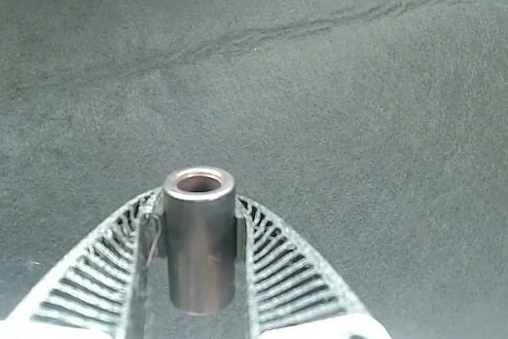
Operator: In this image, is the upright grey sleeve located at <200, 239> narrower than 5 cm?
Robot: Yep
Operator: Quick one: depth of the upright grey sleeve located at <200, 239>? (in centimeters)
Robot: 11.8 cm
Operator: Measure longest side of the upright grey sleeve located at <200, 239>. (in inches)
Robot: 1.7 in
